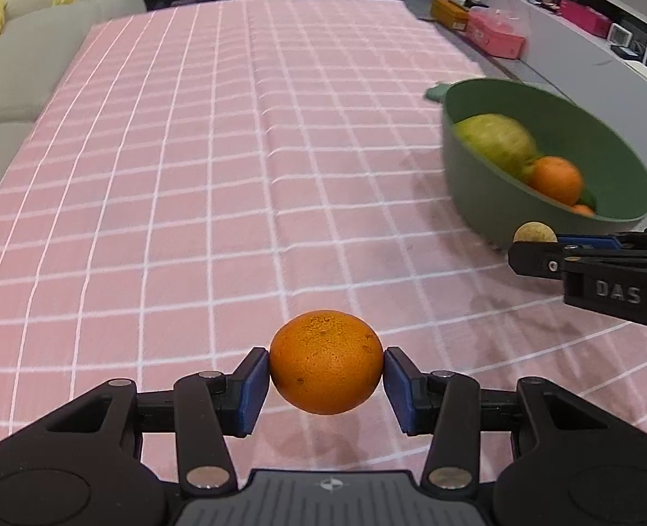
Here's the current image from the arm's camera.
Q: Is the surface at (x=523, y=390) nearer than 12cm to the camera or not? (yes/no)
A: yes
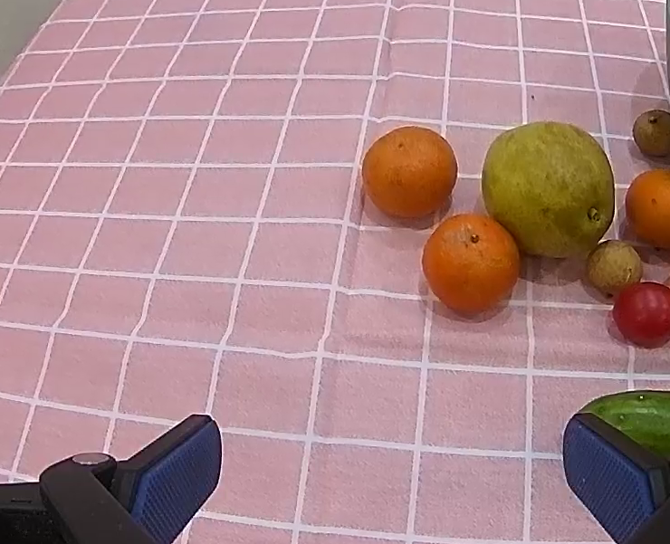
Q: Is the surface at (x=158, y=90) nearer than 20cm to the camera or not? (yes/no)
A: no
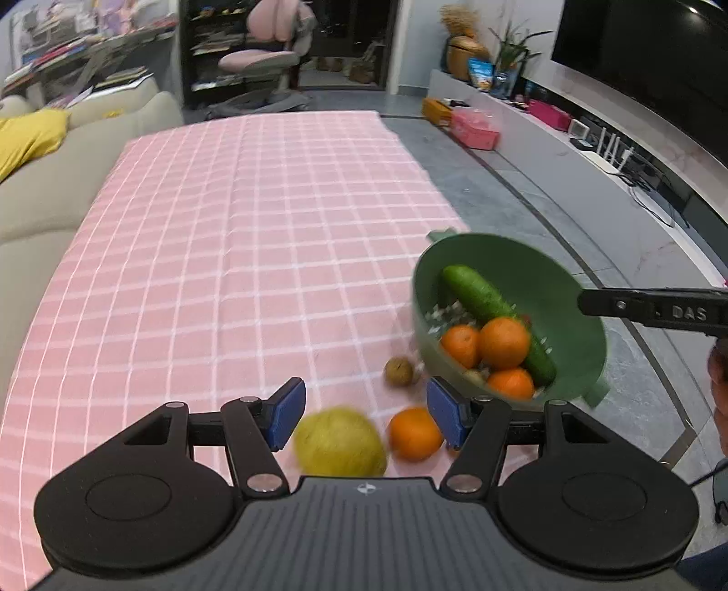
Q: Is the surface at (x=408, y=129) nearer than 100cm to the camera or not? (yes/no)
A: no
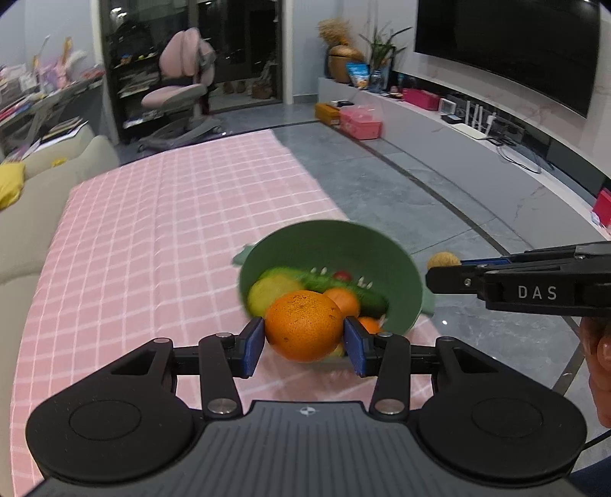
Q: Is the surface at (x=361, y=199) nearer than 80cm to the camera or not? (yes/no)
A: no
